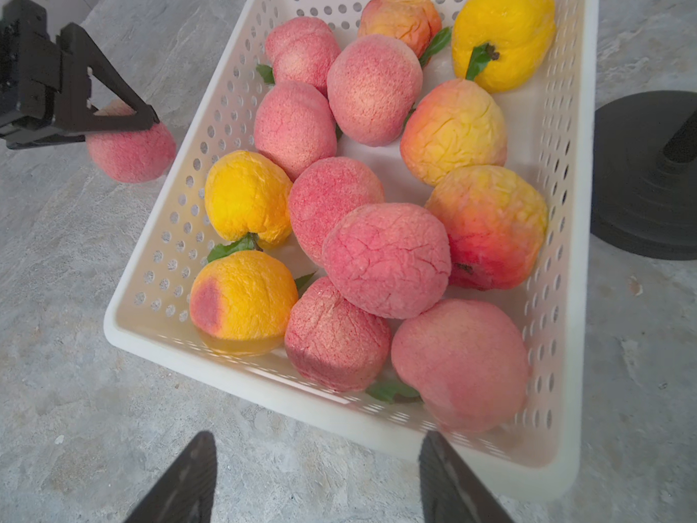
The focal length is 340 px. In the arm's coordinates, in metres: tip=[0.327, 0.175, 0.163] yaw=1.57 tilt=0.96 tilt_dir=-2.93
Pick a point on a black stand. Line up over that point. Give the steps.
Black stand: pixel (692, 179)
Spot straight below the gripper: (361, 441)
Gap right in the image ≈ 0.200 m
Gap up in the image ≈ 0.134 m
Image right, in the arm's axes = (cos(yaw), sin(yaw)) = (cos(1.57), sin(1.57)) = (0.001, 1.000)
Image up, in the arm's axes = (-sin(yaw), cos(yaw)) = (-1.000, 0.001)
Move = gap right * image right + gap up * image up = 0.200 * (0.001, 1.000) + 0.134 * (-1.000, 0.001) = (-0.134, 0.200) m
New position = tip + move = (0.327, 0.175) + (-0.134, 0.200) = (0.193, 0.375) m
Distance to move = sqrt((-0.134)^2 + 0.200^2) = 0.241 m
Lined up to begin with (within 0.02 m)? 0.241 >= 0.02, so no
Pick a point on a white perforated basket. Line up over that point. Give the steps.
White perforated basket: pixel (522, 457)
Spot straight below the gripper: (361, 441)
Gap right in the image ≈ 0.066 m
Gap up in the image ≈ -0.005 m
Image right, in the arm's axes = (cos(yaw), sin(yaw)) = (cos(1.57), sin(1.57)) = (0.001, 1.000)
Image up, in the arm's axes = (-sin(yaw), cos(yaw)) = (-1.000, 0.001)
Move = gap right * image right + gap up * image up = 0.066 * (0.001, 1.000) + (-0.005) * (-1.000, 0.001) = (0.005, 0.066) m
New position = tip + move = (0.327, 0.175) + (0.005, 0.066) = (0.332, 0.241) m
Distance to move = sqrt(0.005^2 + 0.066^2) = 0.066 m
Lined up to begin with (within 0.02 m)? 0.066 >= 0.02, so no
